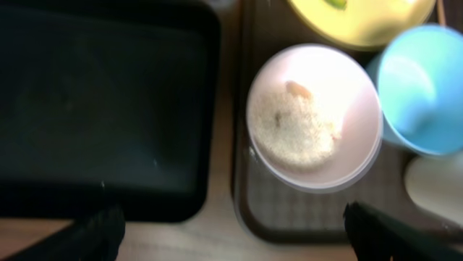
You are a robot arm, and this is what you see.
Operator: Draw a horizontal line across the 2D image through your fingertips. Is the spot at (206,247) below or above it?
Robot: below
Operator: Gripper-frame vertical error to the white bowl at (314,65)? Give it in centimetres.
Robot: up 3.0 centimetres
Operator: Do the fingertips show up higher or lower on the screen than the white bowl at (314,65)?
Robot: lower
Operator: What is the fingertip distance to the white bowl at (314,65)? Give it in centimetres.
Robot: 17.8 centimetres
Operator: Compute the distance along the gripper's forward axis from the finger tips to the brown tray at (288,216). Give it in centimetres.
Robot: 10.3 centimetres
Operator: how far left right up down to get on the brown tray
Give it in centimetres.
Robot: right 5.6 centimetres, down 10.8 centimetres
